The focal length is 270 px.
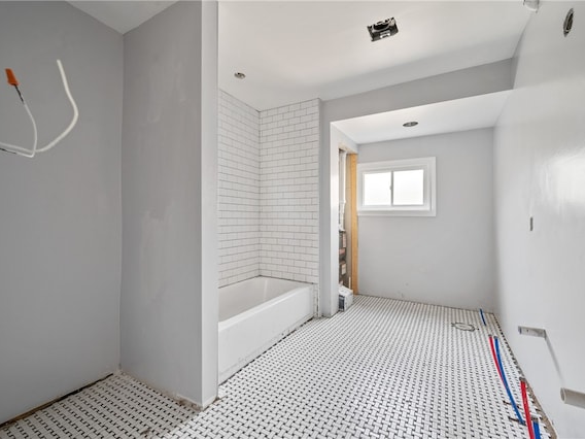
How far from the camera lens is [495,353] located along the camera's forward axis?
2130 millimetres

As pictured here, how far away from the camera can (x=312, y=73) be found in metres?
2.52

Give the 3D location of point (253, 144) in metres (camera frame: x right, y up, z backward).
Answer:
(-0.47, 0.92, -3.37)

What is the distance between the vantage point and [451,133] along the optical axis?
339cm

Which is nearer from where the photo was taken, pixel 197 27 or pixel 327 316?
pixel 197 27

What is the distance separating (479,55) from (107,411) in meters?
3.62

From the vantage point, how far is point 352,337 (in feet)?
8.49

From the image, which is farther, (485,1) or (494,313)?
(494,313)

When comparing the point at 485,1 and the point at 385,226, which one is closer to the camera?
the point at 485,1

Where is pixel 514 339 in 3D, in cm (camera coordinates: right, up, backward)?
(179, -97, -218)

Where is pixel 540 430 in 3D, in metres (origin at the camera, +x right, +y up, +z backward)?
(1.32, -1.12, -1.44)

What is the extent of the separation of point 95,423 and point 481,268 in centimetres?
382

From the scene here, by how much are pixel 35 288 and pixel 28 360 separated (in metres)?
0.41

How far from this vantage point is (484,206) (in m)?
3.22

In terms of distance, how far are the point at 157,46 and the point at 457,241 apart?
3.64m

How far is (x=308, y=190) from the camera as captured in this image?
315cm

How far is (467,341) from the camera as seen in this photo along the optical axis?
2.48 metres

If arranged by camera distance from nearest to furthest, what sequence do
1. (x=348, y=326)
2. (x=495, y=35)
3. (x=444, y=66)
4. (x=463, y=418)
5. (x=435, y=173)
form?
(x=463, y=418) < (x=495, y=35) < (x=444, y=66) < (x=348, y=326) < (x=435, y=173)

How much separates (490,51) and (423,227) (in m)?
2.04

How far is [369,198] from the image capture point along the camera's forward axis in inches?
158

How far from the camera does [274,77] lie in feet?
8.51

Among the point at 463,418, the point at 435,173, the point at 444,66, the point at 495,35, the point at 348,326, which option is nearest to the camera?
the point at 463,418

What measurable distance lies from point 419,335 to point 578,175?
6.54ft
